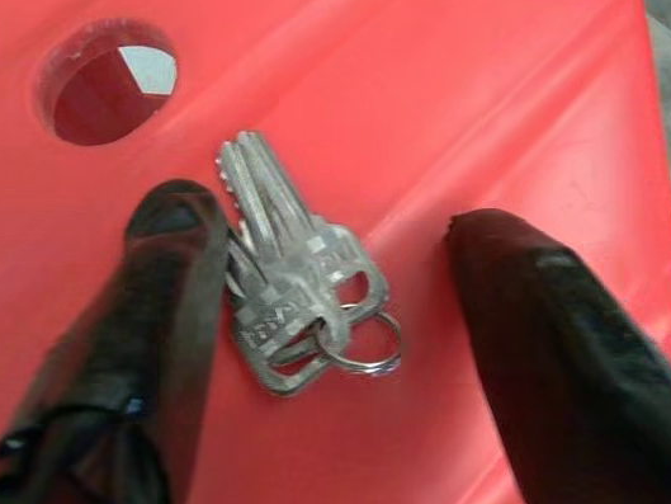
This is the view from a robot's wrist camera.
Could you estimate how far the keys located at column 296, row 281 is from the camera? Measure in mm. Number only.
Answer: 96
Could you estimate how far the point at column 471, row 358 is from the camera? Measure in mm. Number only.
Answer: 98
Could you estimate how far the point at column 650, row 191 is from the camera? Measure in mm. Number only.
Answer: 114
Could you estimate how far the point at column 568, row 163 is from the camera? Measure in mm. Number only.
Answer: 112
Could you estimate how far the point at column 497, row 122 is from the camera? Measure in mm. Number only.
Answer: 112
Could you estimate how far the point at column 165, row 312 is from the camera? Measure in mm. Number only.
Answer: 62
